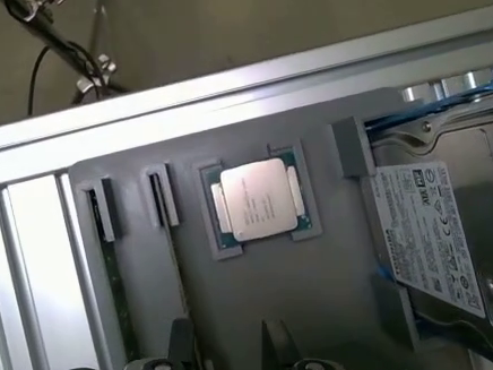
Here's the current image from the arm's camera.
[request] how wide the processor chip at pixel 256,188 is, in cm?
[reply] 3.8 centimeters.
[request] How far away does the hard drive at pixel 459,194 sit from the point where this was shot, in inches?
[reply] 6.5 inches.
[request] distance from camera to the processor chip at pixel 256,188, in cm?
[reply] 25.5 centimeters.
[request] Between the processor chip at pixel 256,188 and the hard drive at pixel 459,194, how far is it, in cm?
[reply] 11.0 centimeters.
